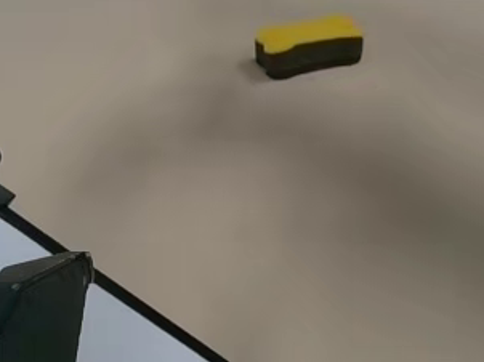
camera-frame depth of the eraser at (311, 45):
438 millimeters
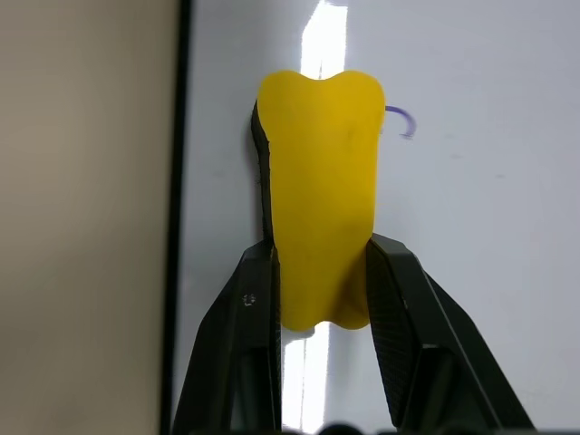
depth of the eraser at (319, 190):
88 millimeters
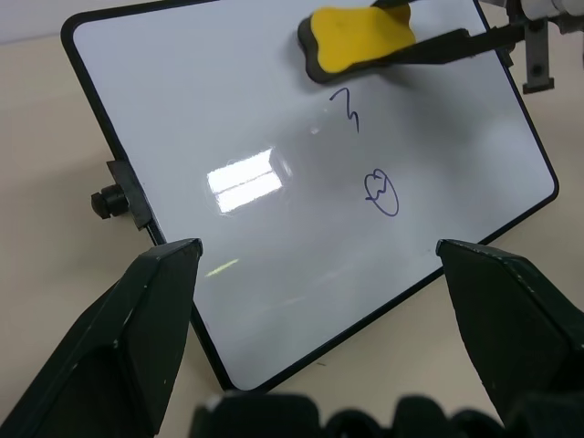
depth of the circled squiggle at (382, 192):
212 millimeters
